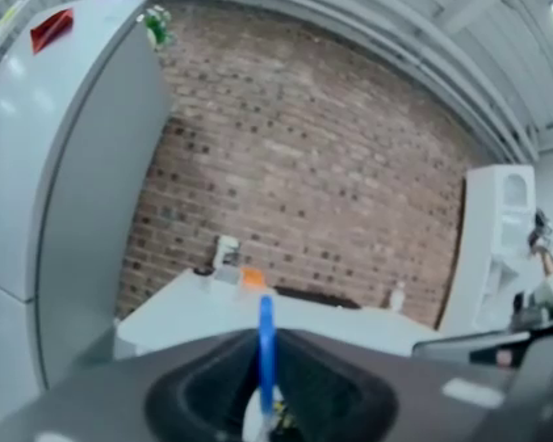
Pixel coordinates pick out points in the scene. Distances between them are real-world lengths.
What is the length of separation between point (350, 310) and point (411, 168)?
3.276 ft

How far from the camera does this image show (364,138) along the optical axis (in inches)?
43.26

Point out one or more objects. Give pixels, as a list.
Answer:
- blue handle [264,353]

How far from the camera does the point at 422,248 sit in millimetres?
1179

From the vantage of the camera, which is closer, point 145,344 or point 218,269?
point 145,344

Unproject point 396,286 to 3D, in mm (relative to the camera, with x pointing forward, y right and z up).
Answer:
(1118, 757, -405)

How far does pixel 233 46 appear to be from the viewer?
0.95 meters

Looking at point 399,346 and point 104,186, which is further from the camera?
point 399,346

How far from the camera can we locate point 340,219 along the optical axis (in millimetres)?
1039

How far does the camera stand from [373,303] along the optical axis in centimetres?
107.6

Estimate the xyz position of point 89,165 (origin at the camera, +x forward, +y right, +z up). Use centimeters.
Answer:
(40.4, -50.7, 15.9)

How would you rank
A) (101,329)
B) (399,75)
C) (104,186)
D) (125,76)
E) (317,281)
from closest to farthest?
(125,76) → (104,186) → (101,329) → (317,281) → (399,75)

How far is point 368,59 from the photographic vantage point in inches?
45.72

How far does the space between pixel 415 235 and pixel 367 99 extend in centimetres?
93.6

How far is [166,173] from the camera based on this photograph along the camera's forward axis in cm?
85.0

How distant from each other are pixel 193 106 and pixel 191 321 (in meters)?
0.98

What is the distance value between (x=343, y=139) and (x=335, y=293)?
85.5 cm

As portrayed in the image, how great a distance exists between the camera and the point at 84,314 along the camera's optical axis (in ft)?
1.54
